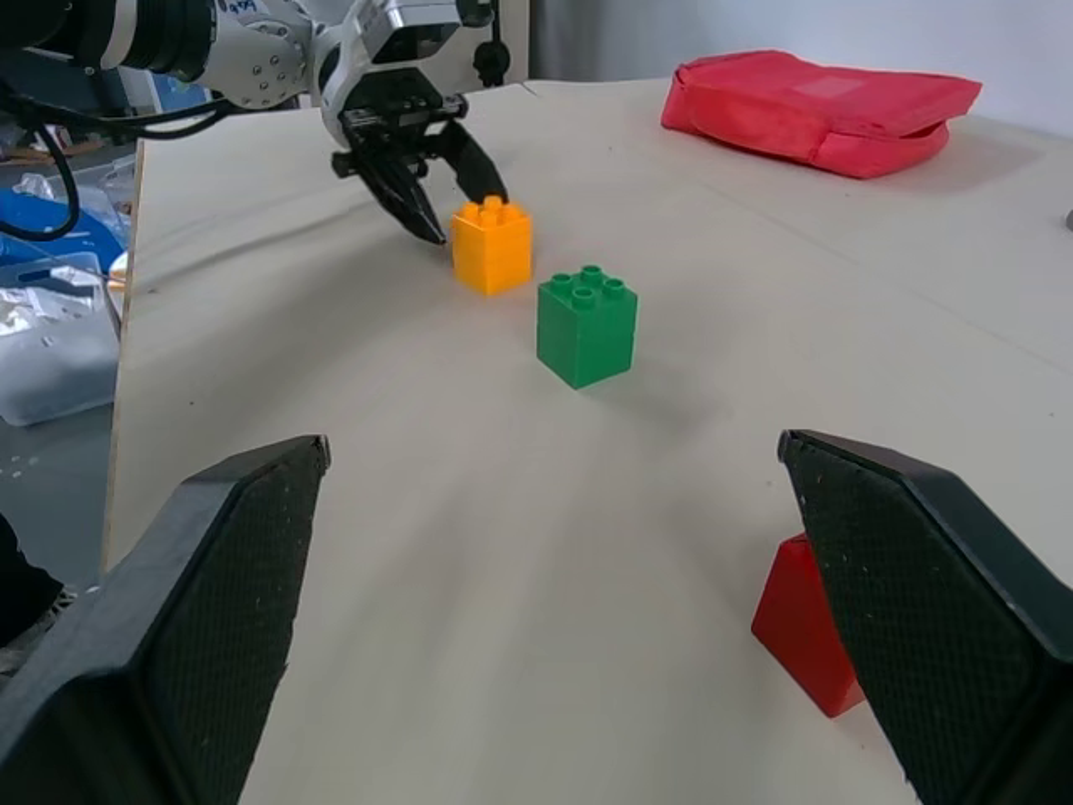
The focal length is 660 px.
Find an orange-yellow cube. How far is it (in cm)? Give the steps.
Location: (493, 230)
Endpoints: (489, 197), (494, 292)
Apparent span = sqrt((494 - 489)^2 + (292 - 197)^2) = 95 px
Actual span ≈ 5.0 cm
Depth = focal length * actual span / apparent span = 660 * 5.0 / 95 = 34.7 cm
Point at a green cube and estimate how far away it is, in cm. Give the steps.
Location: (587, 311)
Endpoints: (584, 385), (588, 267)
Apparent span = sqrt((588 - 584)^2 + (385 - 267)^2) = 118 px
Actual span ≈ 5.0 cm
Depth = focal length * actual span / apparent span = 660 * 5.0 / 118 = 28.0 cm
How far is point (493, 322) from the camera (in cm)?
33.3
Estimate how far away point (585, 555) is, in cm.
21.2
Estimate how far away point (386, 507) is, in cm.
22.9
